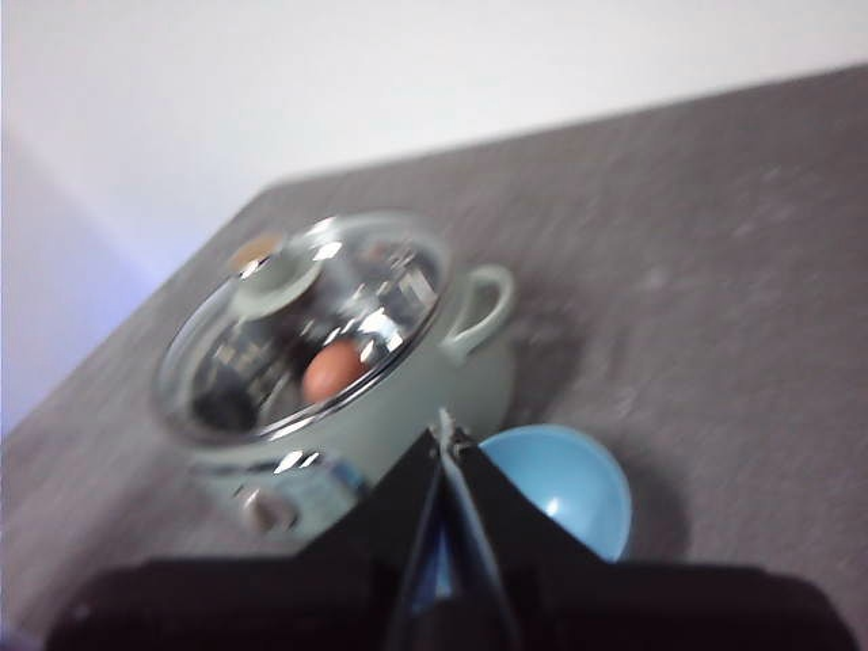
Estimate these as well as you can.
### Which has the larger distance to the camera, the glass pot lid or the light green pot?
glass pot lid

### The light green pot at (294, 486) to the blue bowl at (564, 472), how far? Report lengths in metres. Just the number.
0.166

